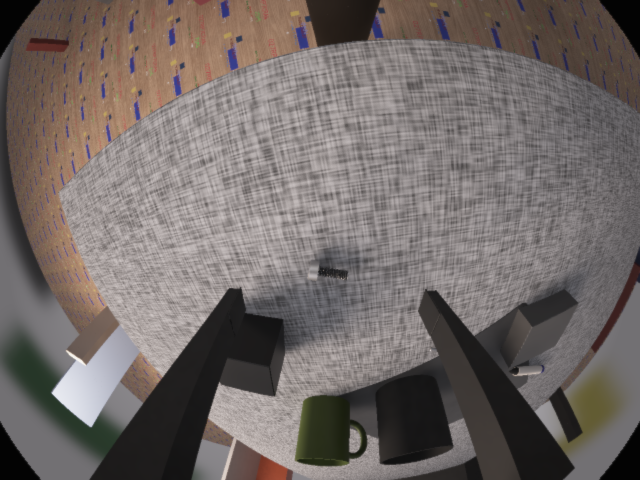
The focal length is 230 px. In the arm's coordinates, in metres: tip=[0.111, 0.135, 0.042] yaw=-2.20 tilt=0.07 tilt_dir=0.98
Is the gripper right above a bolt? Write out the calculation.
Bolt: pixel (332, 273)
Spot straight below the gripper: (336, 259)
Gap right in the picture: about -0.003 m
Gap up in the picture: about -0.006 m
Picture right, in the arm's axes = (cos(yaw), sin(yaw)) = (cos(-2.20), sin(-2.20)) = (-0.589, -0.808)
Picture up, in the arm's axes = (-sin(yaw), cos(yaw)) = (0.808, -0.589)
Move = gap right * picture right + gap up * picture up = -0.003 * (-0.589, -0.808) + (-0.006) * (0.808, -0.589) = (-0.003, 0.006) m
New position = tip + move = (0.111, 0.135) + (-0.003, 0.006) = (0.108, 0.141) m
Distance to move = sqrt((-0.003)^2 + 0.006^2) = 0.007 m
Lined up (within 0.02 m)? 0.007 < 0.02, so yes
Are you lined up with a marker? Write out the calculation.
Marker: pixel (527, 370)
Spot straight below the gripper: (336, 259)
Gap right in the picture: about 0.337 m
Gap up in the picture: about -0.198 m
Picture right, in the arm's axes = (cos(yaw), sin(yaw)) = (cos(-2.20), sin(-2.20)) = (-0.589, -0.808)
Picture up, in the arm's axes = (-sin(yaw), cos(yaw)) = (0.808, -0.589)
Move = gap right * picture right + gap up * picture up = 0.337 * (-0.589, -0.808) + (-0.198) * (0.808, -0.589) = (-0.358, -0.156) m
New position = tip + move = (0.111, 0.135) + (-0.358, -0.156) = (-0.247, -0.021) m
Distance to move = sqrt((-0.358)^2 + (-0.156)^2) = 0.391 m
Lined up (within 0.02 m)? 0.391 >= 0.02, so no
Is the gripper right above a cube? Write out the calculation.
Cube: pixel (256, 356)
Spot straight below the gripper: (336, 259)
Gap right in the picture: about -0.058 m
Gap up in the picture: about -0.065 m
Picture right, in the arm's axes = (cos(yaw), sin(yaw)) = (cos(-2.20), sin(-2.20)) = (-0.589, -0.808)
Picture up, in the arm's axes = (-sin(yaw), cos(yaw)) = (0.808, -0.589)
Move = gap right * picture right + gap up * picture up = -0.058 * (-0.589, -0.808) + (-0.065) * (0.808, -0.589) = (-0.018, 0.085) m
New position = tip + move = (0.111, 0.135) + (-0.018, 0.085) = (0.093, 0.220) m
Distance to move = sqrt((-0.018)^2 + 0.085^2) = 0.087 m
Lined up (within 0.02 m)? 0.087 >= 0.02, so no
